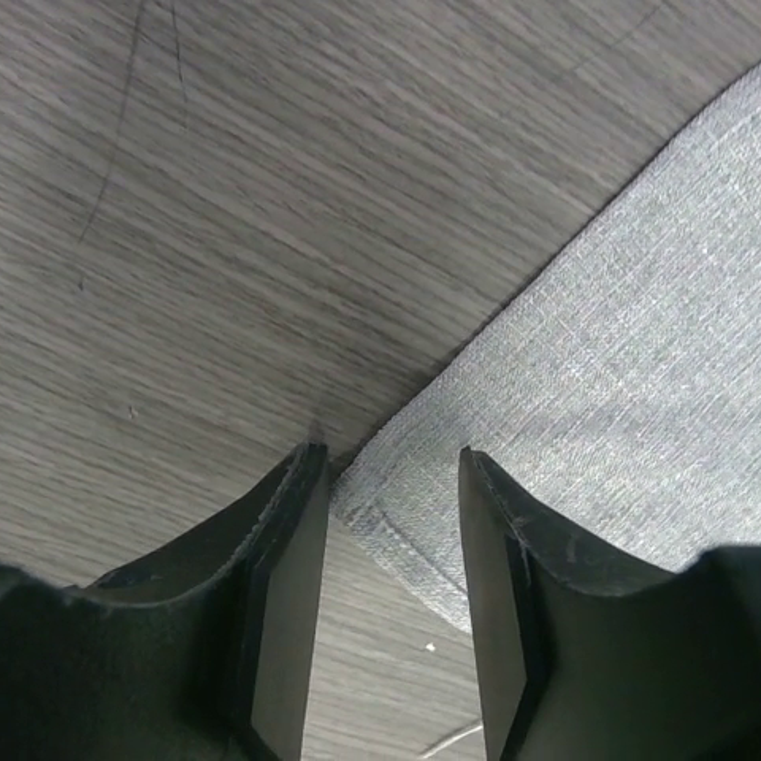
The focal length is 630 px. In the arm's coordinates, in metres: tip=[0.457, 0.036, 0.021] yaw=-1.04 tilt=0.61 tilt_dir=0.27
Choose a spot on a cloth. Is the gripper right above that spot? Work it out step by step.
Cloth: at (695, 387)
Spot straight below the gripper: (387, 450)
Offset right in the image ≈ 0.082 m
Offset up in the image ≈ 0.012 m
Image right, in the arm's axes = (cos(yaw), sin(yaw)) = (cos(-1.04), sin(-1.04)) = (0.506, -0.862)
Image up, in the arm's axes = (-sin(yaw), cos(yaw)) = (0.862, 0.506)
Move = offset right * image right + offset up * image up = 0.082 * (0.506, -0.862) + 0.012 * (0.862, 0.506) = (0.052, -0.065) m
New position = tip + move = (0.457, 0.036) + (0.052, -0.065) = (0.509, -0.029) m
Distance to move = sqrt(0.052^2 + (-0.065)^2) = 0.083 m
Lined up (within 0.02 m)? 0.083 >= 0.02, so no
